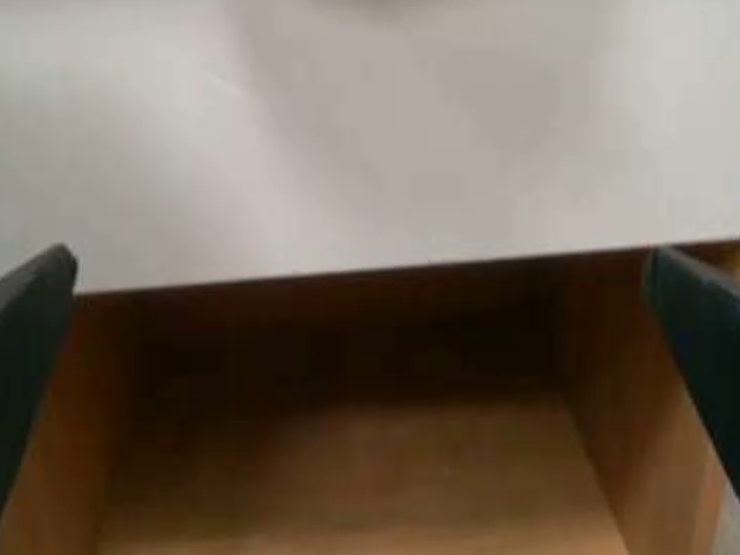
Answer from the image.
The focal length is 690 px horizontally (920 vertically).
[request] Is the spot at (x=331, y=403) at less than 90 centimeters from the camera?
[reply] yes
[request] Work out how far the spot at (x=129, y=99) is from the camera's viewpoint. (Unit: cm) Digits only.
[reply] 25.9
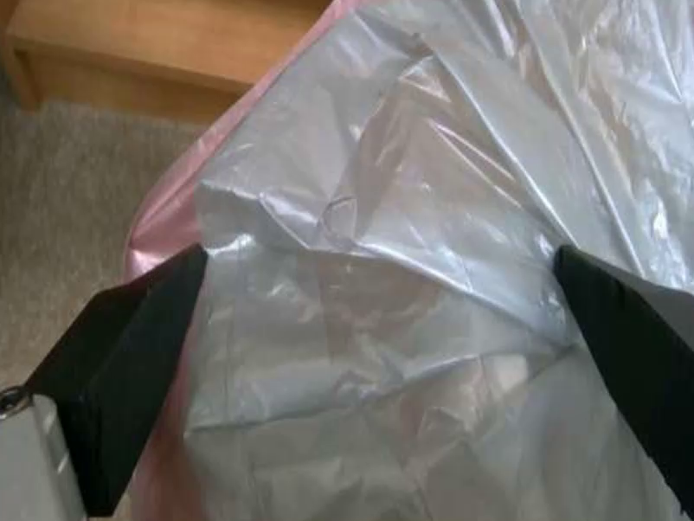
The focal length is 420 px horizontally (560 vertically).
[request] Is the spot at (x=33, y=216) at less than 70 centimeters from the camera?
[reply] yes
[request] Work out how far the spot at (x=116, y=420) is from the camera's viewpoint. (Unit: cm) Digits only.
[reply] 8.0
